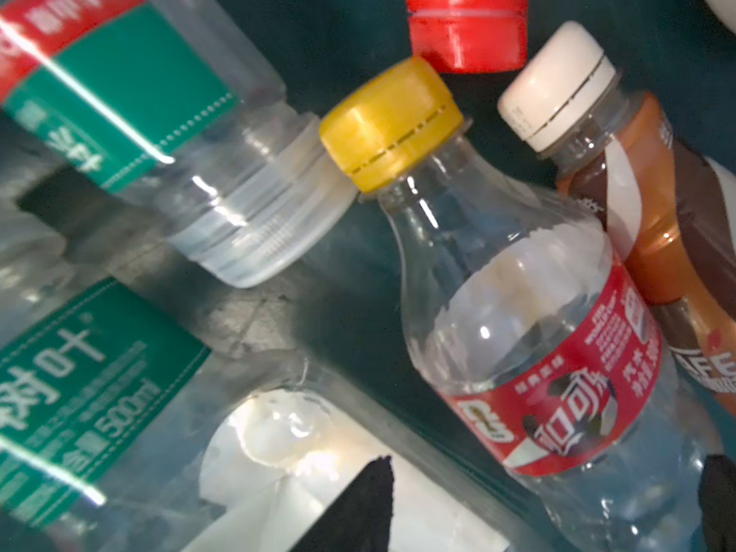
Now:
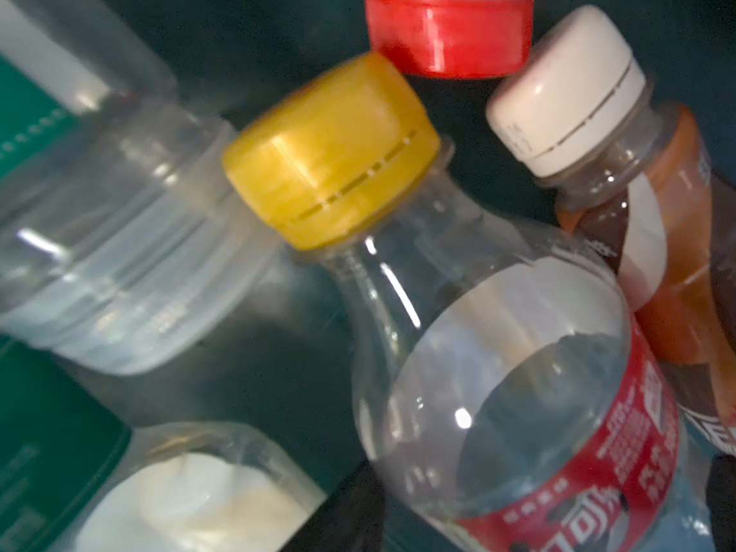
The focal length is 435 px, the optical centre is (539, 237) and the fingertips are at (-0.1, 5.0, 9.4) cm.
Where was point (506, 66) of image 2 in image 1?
[507, 63]
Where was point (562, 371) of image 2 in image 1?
[555, 278]
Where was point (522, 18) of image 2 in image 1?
[518, 29]
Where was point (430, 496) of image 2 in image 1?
[460, 378]
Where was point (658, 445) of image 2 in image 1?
[639, 350]
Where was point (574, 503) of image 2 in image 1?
[569, 380]
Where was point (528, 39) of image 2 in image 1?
[524, 45]
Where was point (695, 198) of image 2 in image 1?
[659, 157]
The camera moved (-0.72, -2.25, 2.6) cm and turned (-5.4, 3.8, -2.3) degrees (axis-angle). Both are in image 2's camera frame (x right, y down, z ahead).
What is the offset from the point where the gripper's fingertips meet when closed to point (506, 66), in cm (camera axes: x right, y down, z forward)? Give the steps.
In image 1: (507, 63)
Lens distortion: small, but non-square pixels can throw off triangulation
Depth by eye ~ 7.8 cm
Right of the camera ~ -0.6 cm
Down from the camera ~ -2.9 cm
From the fingertips = (right, down, depth) - fingertips = (-0.6, -2.9, 7.8) - (-0.1, 5.0, 9.4) = (-0.5, -7.9, -1.6) cm
If I closed now, would that point be between the fingertips? no
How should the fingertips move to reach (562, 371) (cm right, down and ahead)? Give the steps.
In image 1: (555, 278)
Lens distortion: small
Corrected for the turn = (555, 278) rotated by (5.4, -3.8, 2.3) degrees = (525, 237)
Disparity in y = 237 - 371 = -134 px
Pixels from centre = 237 - 237 = 0 px
Depth = (focal length * move down - pixels from centre * move ahead) / disparity = (435 * (-2.25) - 0 * 2.6) / (-134) = (-978.75 - 0) / (-134) = -978.75 / (-134) = 7.3 cm
Right of the camera ~ 0.4 cm
Down from the camera ~ 2.1 cm
From the fingertips = (right, down, depth) - fingertips = (0.4, 2.1, 7.3) - (-0.1, 5.0, 9.4) = (0.5, -2.9, -2.1) cm
If I closed now, would that point be between the fingertips? no
